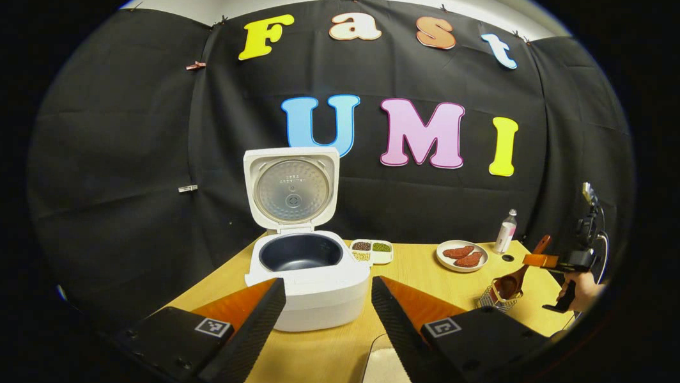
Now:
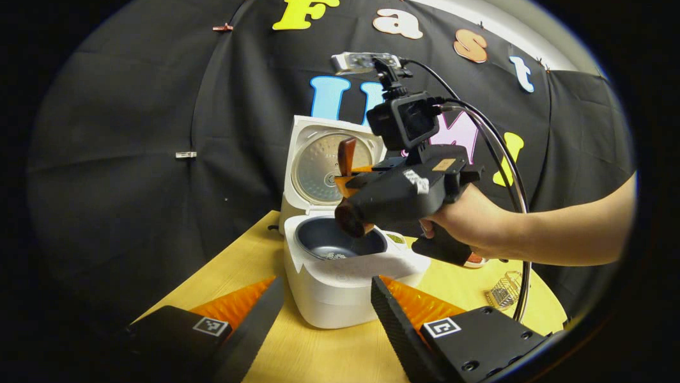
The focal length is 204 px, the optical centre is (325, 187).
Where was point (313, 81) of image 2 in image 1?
[283, 105]
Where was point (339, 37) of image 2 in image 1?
[300, 55]
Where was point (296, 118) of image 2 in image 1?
[246, 154]
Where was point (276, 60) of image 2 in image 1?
[248, 89]
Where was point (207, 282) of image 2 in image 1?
[201, 293]
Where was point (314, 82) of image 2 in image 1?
[284, 105]
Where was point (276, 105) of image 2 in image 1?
[257, 133]
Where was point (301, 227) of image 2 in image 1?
[266, 247]
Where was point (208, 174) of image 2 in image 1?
[211, 203]
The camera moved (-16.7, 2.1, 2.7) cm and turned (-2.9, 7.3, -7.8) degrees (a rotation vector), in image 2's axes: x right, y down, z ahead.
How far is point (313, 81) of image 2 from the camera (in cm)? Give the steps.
Same point in image 1: (283, 105)
Lens distortion: too large to triangulate
Depth by eye ≈ 70.5 cm
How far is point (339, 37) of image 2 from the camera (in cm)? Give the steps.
Same point in image 1: (300, 55)
Lens distortion: too large to triangulate
Depth by eye ≈ 63.4 cm
